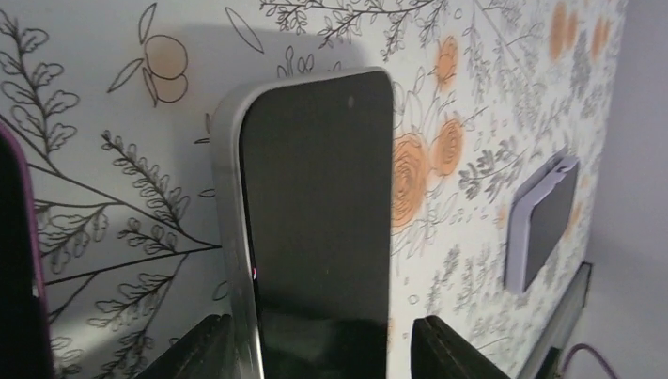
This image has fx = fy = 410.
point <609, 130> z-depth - 59 centimetres
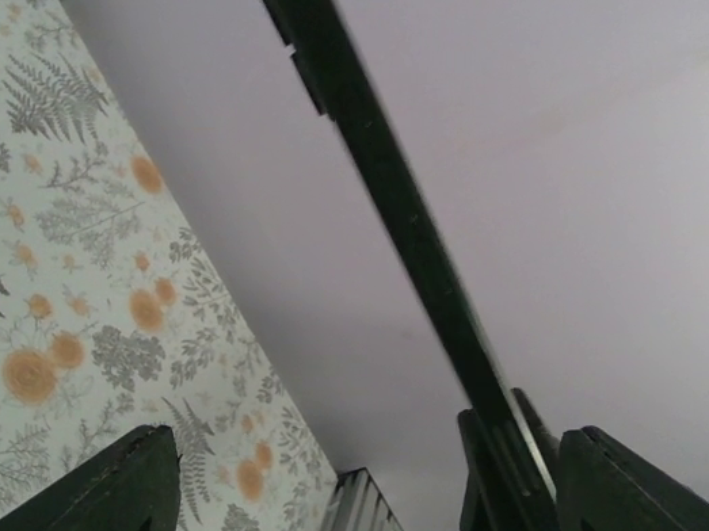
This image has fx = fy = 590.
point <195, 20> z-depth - 67 centimetres
